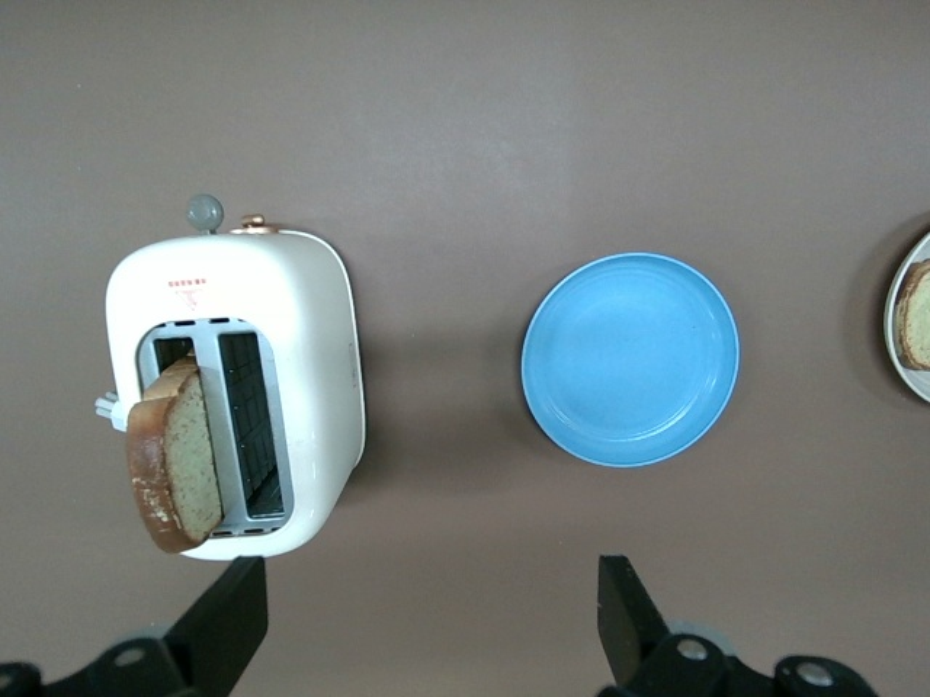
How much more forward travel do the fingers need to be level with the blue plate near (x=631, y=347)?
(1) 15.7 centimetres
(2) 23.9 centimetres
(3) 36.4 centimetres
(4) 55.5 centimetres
3
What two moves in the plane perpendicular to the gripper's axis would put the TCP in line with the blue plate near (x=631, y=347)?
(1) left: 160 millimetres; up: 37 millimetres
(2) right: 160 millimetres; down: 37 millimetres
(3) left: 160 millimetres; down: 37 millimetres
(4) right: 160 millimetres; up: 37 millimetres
4
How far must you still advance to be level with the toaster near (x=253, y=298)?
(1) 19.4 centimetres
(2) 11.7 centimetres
1
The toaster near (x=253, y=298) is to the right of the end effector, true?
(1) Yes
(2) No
2
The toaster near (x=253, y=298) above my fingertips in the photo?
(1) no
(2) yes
2
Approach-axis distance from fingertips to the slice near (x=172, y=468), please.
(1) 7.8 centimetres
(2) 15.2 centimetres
2
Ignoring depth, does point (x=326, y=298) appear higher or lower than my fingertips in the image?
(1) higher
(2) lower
1
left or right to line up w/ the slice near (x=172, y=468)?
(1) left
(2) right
1
